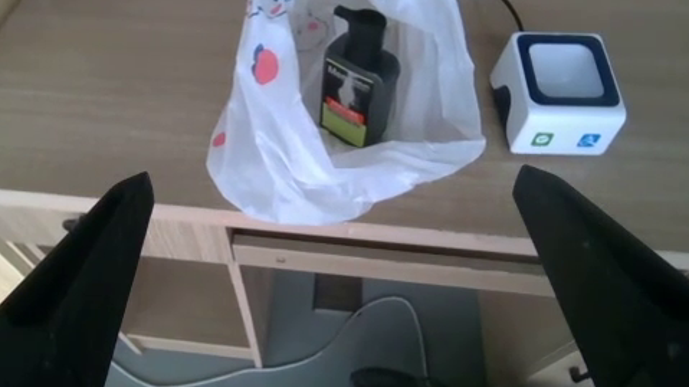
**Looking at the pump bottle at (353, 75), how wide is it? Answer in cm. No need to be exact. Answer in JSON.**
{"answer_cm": 7}

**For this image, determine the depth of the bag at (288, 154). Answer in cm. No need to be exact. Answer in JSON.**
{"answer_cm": 37}

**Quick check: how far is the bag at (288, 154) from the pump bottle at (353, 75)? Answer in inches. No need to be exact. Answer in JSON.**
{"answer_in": 4}

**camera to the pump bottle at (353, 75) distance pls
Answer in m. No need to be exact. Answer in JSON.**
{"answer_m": 0.42}

